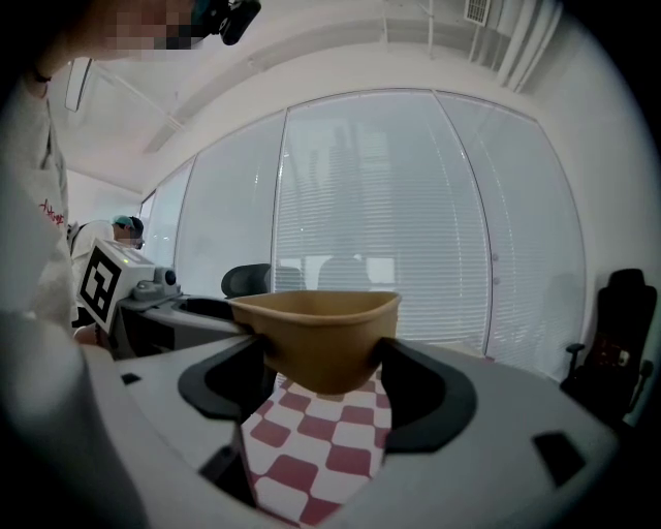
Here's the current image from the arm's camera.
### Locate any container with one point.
(315, 332)

